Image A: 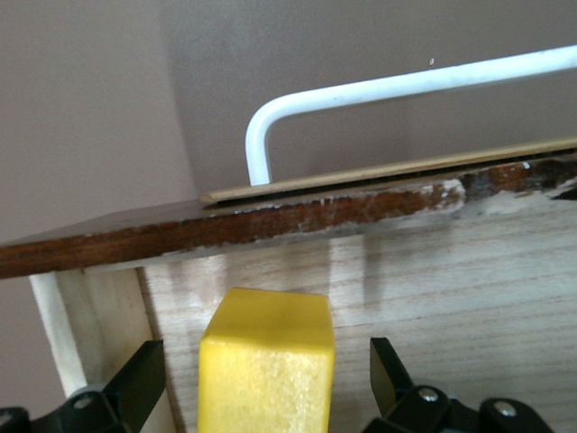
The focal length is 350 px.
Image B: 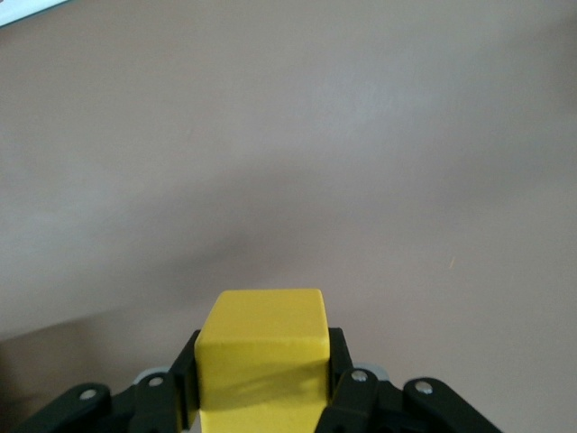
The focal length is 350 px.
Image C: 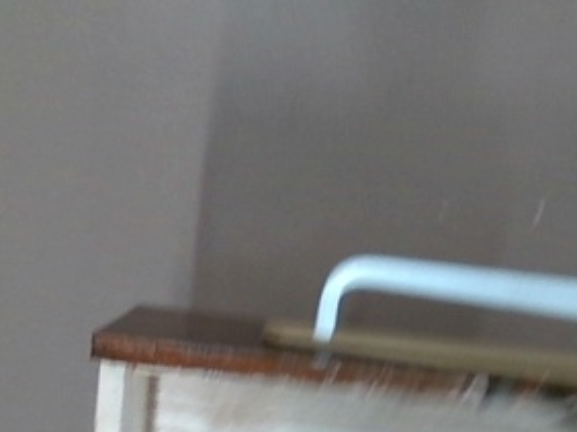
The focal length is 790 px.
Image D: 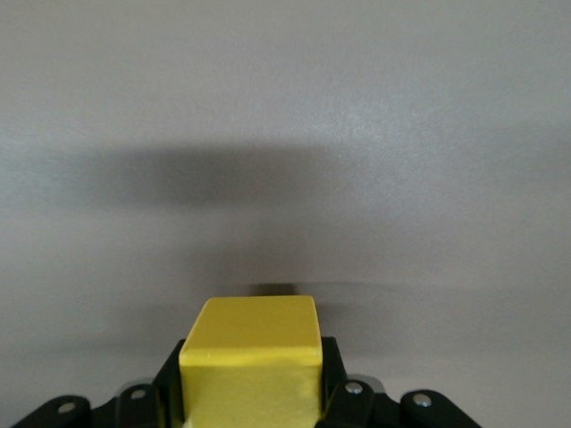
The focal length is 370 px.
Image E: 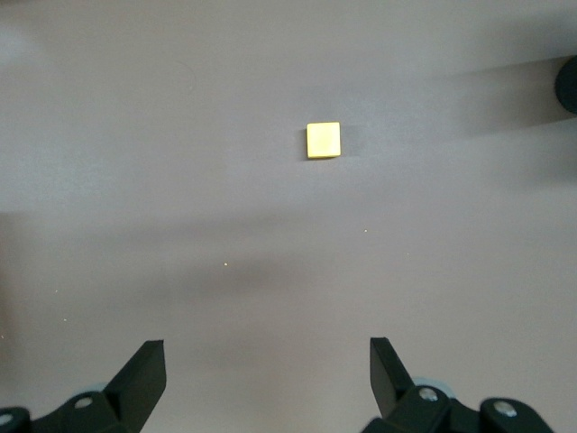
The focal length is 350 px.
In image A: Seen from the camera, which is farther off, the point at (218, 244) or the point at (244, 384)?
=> the point at (244, 384)
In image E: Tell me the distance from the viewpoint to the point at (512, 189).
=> 56.8 cm
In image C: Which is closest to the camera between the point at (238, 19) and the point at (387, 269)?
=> the point at (387, 269)
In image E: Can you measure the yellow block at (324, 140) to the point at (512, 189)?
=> 32.3 cm
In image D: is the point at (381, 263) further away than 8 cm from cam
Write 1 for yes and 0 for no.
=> 1
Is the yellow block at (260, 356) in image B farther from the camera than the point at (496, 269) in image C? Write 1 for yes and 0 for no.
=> 0
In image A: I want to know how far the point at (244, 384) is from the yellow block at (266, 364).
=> 1.1 cm
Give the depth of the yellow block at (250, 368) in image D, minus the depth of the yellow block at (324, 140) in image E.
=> -41.6 cm
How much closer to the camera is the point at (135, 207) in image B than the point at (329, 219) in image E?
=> 13.7 cm
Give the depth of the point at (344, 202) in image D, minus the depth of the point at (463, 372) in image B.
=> -29.3 cm
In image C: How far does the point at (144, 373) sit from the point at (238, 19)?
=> 20.8 cm
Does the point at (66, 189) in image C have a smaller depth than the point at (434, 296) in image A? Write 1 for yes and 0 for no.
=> 0
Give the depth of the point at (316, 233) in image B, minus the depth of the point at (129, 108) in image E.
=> -13.2 cm
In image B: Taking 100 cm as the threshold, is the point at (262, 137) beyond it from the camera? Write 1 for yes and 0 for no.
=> 0
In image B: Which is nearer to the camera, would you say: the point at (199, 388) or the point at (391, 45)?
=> the point at (199, 388)
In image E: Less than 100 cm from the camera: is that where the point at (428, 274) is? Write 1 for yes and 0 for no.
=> 1
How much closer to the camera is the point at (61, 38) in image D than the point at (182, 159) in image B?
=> 26.4 cm
